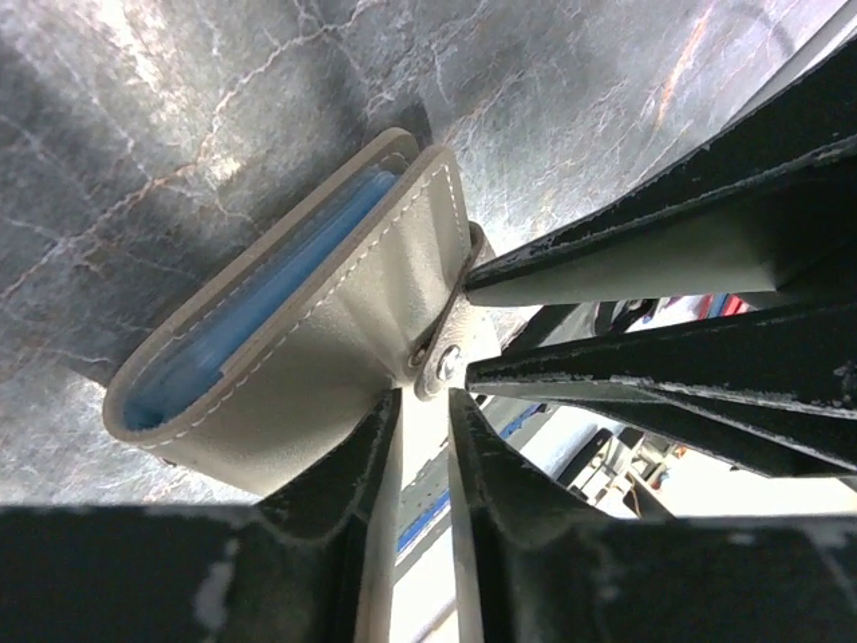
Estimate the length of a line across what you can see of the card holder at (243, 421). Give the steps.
Real size ~ 7.4 cm
Edge pixels: (167, 457), (462, 201)
Size in pixels = sqrt((462 - 167)**2 + (457 - 201)**2) = 391 px
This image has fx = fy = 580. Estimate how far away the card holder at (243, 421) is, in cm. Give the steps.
Depth = focal length * real size / size in pixels = 580 * 7.4 / 391 = 11.0 cm
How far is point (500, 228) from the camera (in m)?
0.170
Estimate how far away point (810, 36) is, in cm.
29.0
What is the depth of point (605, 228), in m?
0.115
